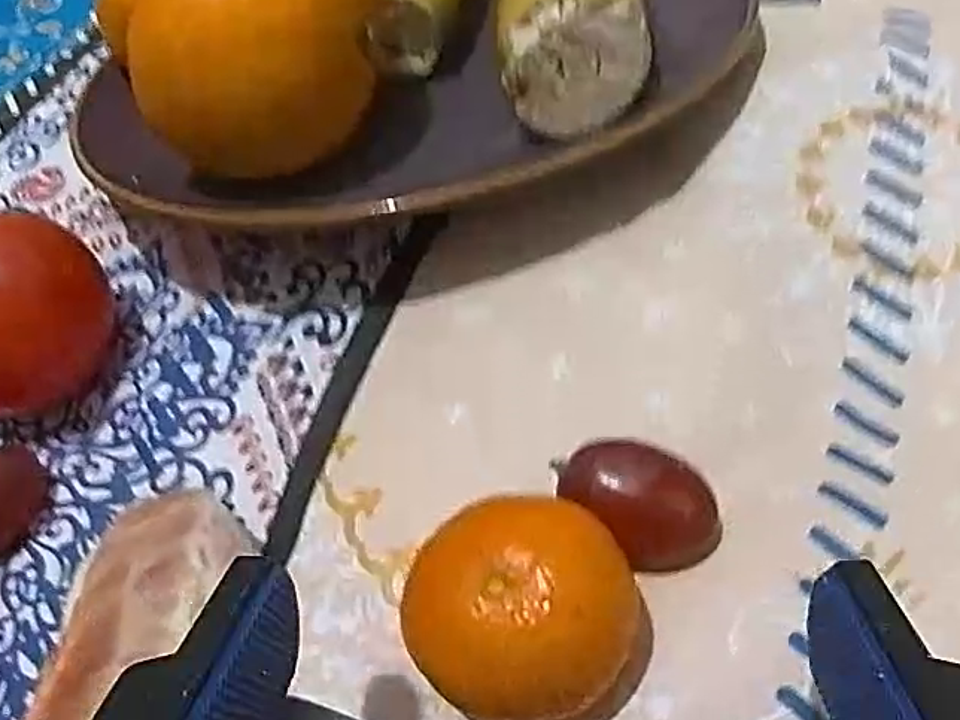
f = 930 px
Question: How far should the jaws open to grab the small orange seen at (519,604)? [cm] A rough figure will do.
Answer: About 4 cm.

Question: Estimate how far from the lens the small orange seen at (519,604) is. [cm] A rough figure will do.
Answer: That's 13 cm.

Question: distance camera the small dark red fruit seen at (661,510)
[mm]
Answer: Its depth is about 152 mm.

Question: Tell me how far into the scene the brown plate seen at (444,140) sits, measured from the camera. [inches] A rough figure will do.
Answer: Estimated at 9 in.

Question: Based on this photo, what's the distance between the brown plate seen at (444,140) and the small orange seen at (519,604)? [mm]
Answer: Looks like 127 mm.

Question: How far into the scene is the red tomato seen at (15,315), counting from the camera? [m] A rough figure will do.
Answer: It's 0.18 m away.

